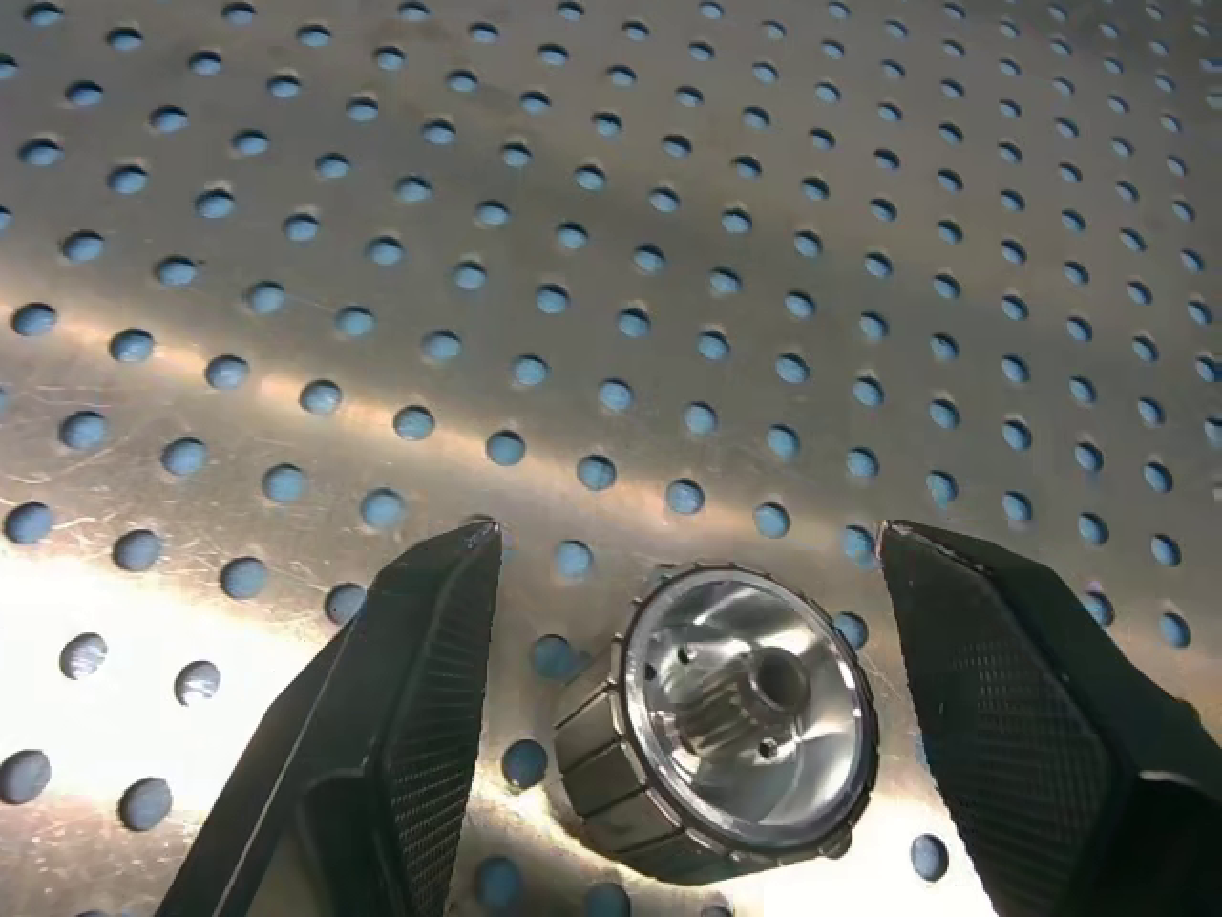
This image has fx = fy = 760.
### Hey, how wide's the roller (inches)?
1.8 inches

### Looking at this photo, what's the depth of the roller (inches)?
3.8 inches

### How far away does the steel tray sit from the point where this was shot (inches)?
6.5 inches

